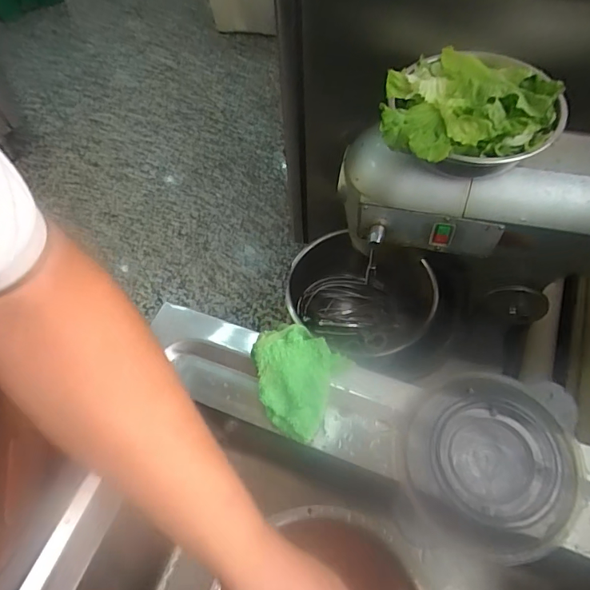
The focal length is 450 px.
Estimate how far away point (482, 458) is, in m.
0.433
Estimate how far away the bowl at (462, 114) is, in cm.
64.4
